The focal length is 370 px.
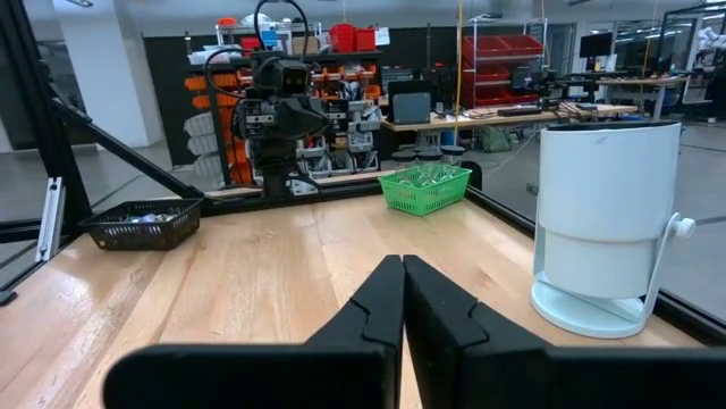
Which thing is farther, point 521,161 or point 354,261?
point 521,161

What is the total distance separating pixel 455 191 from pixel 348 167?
1.775 metres

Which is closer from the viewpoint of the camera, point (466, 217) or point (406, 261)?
point (406, 261)

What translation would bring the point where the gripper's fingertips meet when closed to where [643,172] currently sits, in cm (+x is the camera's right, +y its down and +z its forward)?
(20.5, -4.7, 17.6)

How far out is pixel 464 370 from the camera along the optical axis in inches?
2.22

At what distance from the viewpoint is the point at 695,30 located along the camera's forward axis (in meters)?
4.292

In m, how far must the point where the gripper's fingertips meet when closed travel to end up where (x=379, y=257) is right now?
0.413

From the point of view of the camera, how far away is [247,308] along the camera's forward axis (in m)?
0.421

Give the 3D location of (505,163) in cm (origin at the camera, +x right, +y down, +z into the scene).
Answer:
(141.5, -46.4, 375.1)

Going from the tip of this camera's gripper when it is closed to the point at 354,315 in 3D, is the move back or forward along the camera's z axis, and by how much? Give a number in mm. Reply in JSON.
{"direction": "back", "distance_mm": 40}

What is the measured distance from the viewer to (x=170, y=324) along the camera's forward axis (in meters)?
0.402

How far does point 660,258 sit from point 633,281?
0.028 m

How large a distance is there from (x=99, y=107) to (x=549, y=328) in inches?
190.10

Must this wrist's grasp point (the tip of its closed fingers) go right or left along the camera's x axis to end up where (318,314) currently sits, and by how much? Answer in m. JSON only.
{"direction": "left", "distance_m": 0.062}

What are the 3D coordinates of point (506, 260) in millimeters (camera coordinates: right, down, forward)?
(186, 68, 489)

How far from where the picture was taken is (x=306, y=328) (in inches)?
15.05

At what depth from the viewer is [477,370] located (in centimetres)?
5.2

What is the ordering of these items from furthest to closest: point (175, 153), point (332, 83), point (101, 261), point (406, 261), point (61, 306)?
point (175, 153), point (332, 83), point (101, 261), point (61, 306), point (406, 261)

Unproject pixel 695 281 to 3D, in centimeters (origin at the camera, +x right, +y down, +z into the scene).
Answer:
(166.9, 36.4, 186.2)

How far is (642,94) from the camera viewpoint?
4450 mm

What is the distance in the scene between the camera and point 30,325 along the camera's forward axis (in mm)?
414

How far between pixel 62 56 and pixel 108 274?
464.2 cm

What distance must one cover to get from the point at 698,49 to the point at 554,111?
3.389 meters

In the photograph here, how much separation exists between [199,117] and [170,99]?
1.350m

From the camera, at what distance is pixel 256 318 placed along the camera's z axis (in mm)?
402

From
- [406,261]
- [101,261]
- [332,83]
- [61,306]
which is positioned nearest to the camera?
[406,261]
